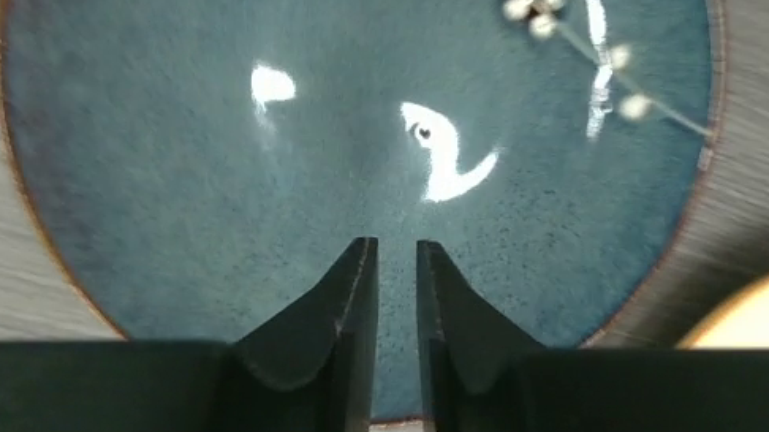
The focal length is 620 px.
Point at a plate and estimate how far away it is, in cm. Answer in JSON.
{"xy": [296, 27], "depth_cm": 19.1}
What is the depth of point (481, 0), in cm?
19.6
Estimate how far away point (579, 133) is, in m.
0.204
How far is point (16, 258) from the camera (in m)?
0.203
